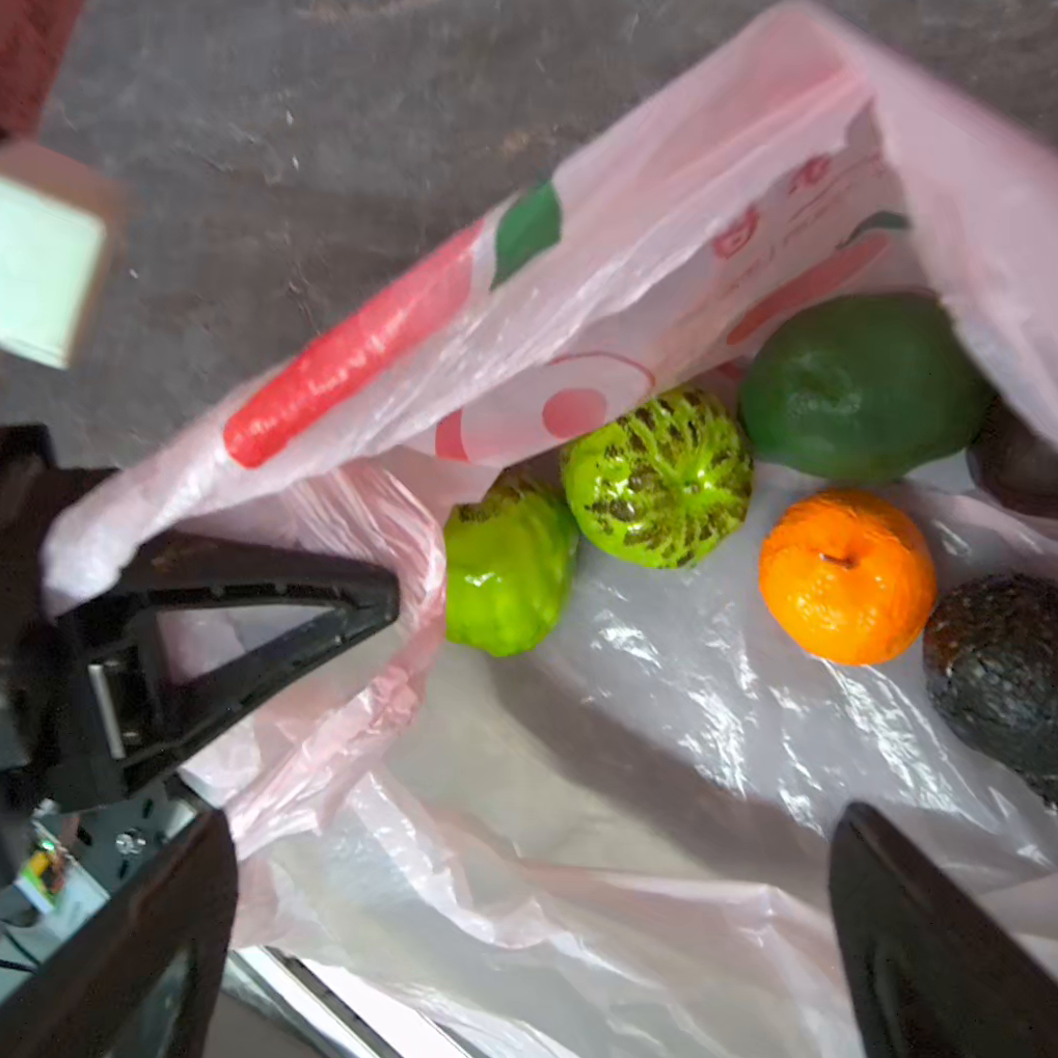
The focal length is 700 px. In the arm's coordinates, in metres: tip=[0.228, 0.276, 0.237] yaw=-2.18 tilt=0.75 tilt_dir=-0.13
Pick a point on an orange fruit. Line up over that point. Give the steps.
Orange fruit: at (843, 566)
Going straight down, the gripper lands at: (725, 668)
Error right in the picture ≈ 0.048 m
Error up in the picture ≈ 0.038 m
Picture right, in the arm's axes = (cos(yaw), sin(yaw)) = (cos(-2.18), sin(-2.18)) = (-0.572, -0.820)
Picture up, in the arm's axes = (-sin(yaw), cos(yaw)) = (0.820, -0.572)
Move = error right · picture right + error up · picture up = 0.048 · (-0.572, -0.820) + 0.038 · (0.820, -0.572) = (0.004, -0.061) m
Goal = tip + move = (0.228, 0.276) + (0.004, -0.061) = (0.232, 0.215) m
Length of the move = √(0.004² + (-0.061)²) = 0.061 m
Lined up before the move (within 0.02 m)? 0.061 ≥ 0.02, so no
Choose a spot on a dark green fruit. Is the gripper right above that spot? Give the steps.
Dark green fruit: at (1045, 696)
Going straight down, the gripper lands at: (725, 668)
Error right in the picture ≈ 0.101 m
Error up in the picture ≈ 0.000 m
Picture right, in the arm's axes = (cos(yaw), sin(yaw)) = (cos(-2.18), sin(-2.18)) = (-0.572, -0.820)
Picture up, in the arm's axes = (-sin(yaw), cos(yaw)) = (0.820, -0.572)
Move = error right · picture right + error up · picture up = 0.101 · (-0.572, -0.820) + 0.000 · (0.820, -0.572) = (-0.058, -0.083) m
Goal = tip + move = (0.228, 0.276) + (-0.058, -0.083) = (0.170, 0.193) m
Length of the move = √((-0.058)² + (-0.083)²) = 0.101 m
Lined up (within 0.02 m)? 0.101 ≥ 0.02, so no
